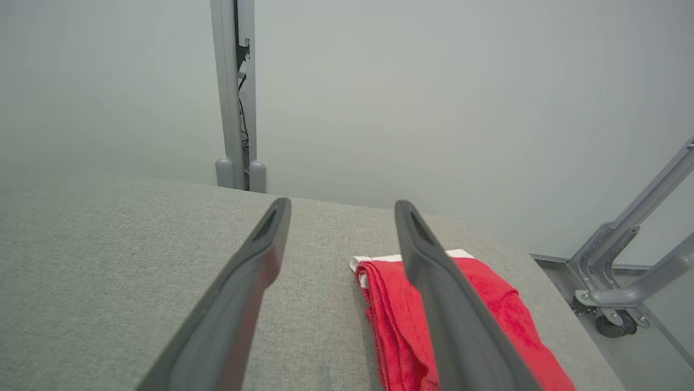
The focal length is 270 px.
**Question:** Distance, the red garment at pixel (396, 321) to the surface at (89, 291)?
**Answer:** Best guess: 24.1 cm.

**Question:** I'd like the distance from the camera to the surface at (590, 187).
**Answer:** It's 66.2 cm away.

**Question:** Estimate the camera's range to the surface at (92, 203).
**Answer:** Estimated at 28.4 cm.

**Question:** What depth would a depth sensor at the camera report for the red garment at pixel (396, 321)?
**Answer:** The red garment at pixel (396, 321) sits about 18.2 cm away.

**Question:** Range to the surface at (89, 291)?
**Answer:** 20.3 cm, roughly.

**Question:** Is the surface at (235, 200) more distant from the camera than 20 cm? Reply YES or NO.
**Answer:** YES.

**Question:** checking depth order, the surface at (634, 298) or the surface at (426, 67) nearer the camera?
**Answer:** The surface at (426, 67) is closer to the camera.

**Question:** How far back from the lens is the surface at (243, 347)?
**Answer:** Looks like 6.5 cm.

